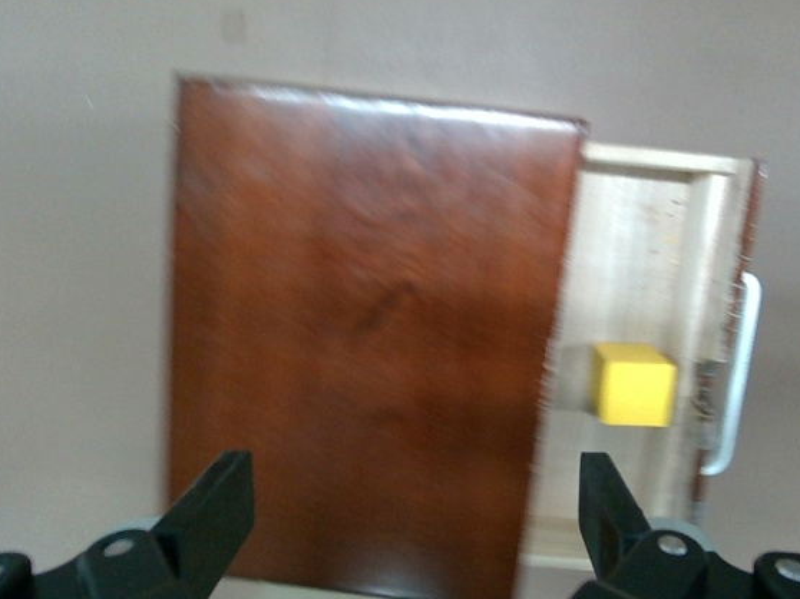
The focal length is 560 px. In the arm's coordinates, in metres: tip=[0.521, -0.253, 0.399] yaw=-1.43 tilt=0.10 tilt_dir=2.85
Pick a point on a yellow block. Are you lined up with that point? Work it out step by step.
Yellow block: at (635, 377)
Where the gripper would land: (450, 302)
Gap right in the picture ≈ 0.133 m
Gap up in the picture ≈ -0.066 m
Picture right, in the arm's axes = (cos(yaw), sin(yaw)) = (cos(-1.43), sin(-1.43)) = (0.140, -0.990)
Picture up, in the arm's axes = (-sin(yaw), cos(yaw)) = (0.990, 0.140)
Move = gap right · picture right + gap up · picture up = 0.133 · (0.140, -0.990) + (-0.066) · (0.990, 0.140) = (-0.047, -0.141) m
Goal = tip + move = (0.521, -0.253) + (-0.047, -0.141) = (0.474, -0.394) m
Distance to move = √((-0.047)² + (-0.141)²) = 0.149 m
Lined up (within 0.02 m)? 0.149 ≥ 0.02, so no
